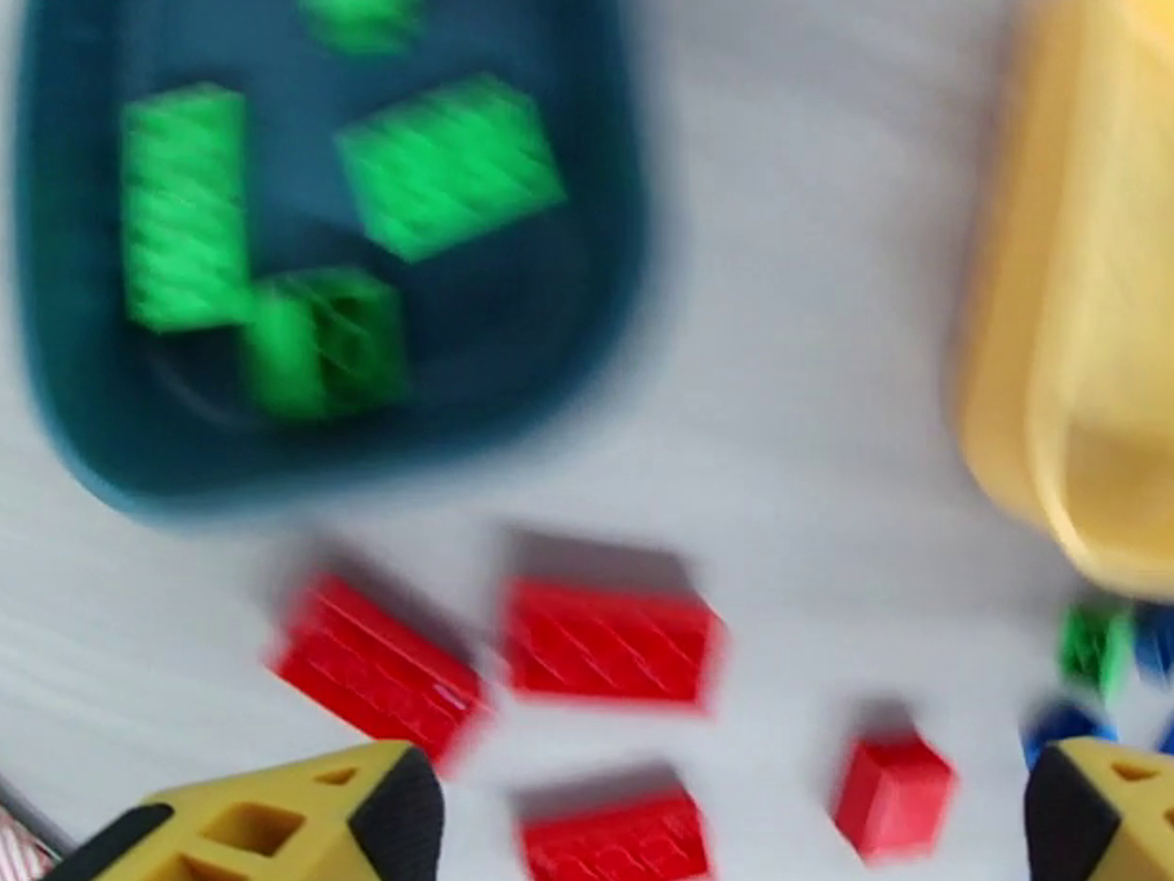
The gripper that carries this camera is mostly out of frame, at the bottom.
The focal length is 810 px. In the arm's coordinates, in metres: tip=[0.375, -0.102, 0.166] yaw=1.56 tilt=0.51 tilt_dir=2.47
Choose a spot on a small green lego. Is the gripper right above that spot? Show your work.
Small green lego: pixel (326, 330)
Spot straight below the gripper: (542, 541)
Offset right in the image ~ -0.062 m
Offset up in the image ~ 0.064 m
Image right, in the arm's axes = (cos(yaw), sin(yaw)) = (cos(1.56), sin(1.56)) = (0.011, 1.000)
Image up, in the arm's axes = (-sin(yaw), cos(yaw)) = (-1.000, 0.011)
Move = offset right * image right + offset up * image up = -0.062 * (0.011, 1.000) + 0.064 * (-1.000, 0.011) = (-0.065, -0.061) m
New position = tip + move = (0.375, -0.102) + (-0.065, -0.061) = (0.310, -0.163) m
Length of the move = sqrt((-0.065)**2 + (-0.061)**2) = 0.089 m
Lined up (within 0.02 m)? 0.089 >= 0.02, so no
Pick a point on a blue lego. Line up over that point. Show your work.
Blue lego: pixel (1066, 722)
Spot straight below the gripper: (542, 541)
Offset right in the image ~ 0.222 m
Offset up in the image ~ -0.103 m
Image right, in the arm's axes = (cos(yaw), sin(yaw)) = (cos(1.56), sin(1.56)) = (0.011, 1.000)
Image up, in the arm's axes = (-sin(yaw), cos(yaw)) = (-1.000, 0.011)
Move = offset right * image right + offset up * image up = 0.222 * (0.011, 1.000) + (-0.103) * (-1.000, 0.011) = (0.105, 0.221) m
New position = tip + move = (0.375, -0.102) + (0.105, 0.221) = (0.480, 0.119) m
Length of the move = sqrt(0.105**2 + 0.221**2) = 0.245 m
Lined up before moving (within 0.02 m)? 0.245 >= 0.02, so no
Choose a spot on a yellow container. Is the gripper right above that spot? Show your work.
Yellow container: pixel (1140, 356)
Spot straight below the gripper: (542, 541)
Offset right in the image ~ 0.244 m
Offset up in the image ~ 0.060 m
Image right, in the arm's axes = (cos(yaw), sin(yaw)) = (cos(1.56), sin(1.56)) = (0.011, 1.000)
Image up, in the arm's axes = (-sin(yaw), cos(yaw)) = (-1.000, 0.011)
Move = offset right * image right + offset up * image up = 0.244 * (0.011, 1.000) + 0.060 * (-1.000, 0.011) = (-0.057, 0.245) m
New position = tip + move = (0.375, -0.102) + (-0.057, 0.245) = (0.318, 0.143) m
Length of the move = sqrt((-0.057)**2 + 0.245**2) = 0.252 m
Lined up (within 0.02 m)? 0.252 >= 0.02, so no
